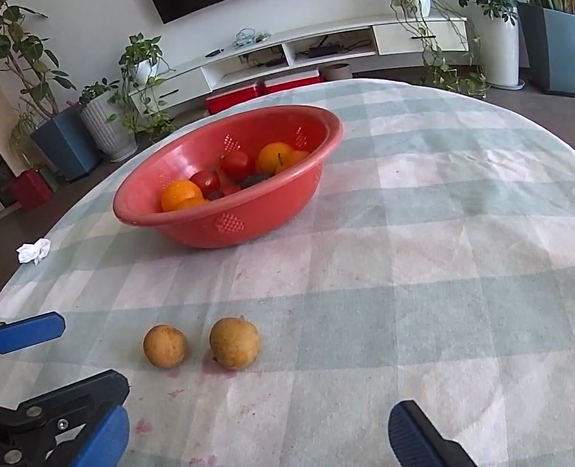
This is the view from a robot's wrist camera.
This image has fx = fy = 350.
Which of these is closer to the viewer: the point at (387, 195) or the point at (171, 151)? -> the point at (387, 195)
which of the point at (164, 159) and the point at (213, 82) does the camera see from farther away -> the point at (213, 82)
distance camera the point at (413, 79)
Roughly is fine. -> 1880mm
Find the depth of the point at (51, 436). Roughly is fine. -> 93mm
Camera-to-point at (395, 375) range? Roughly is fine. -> 152mm
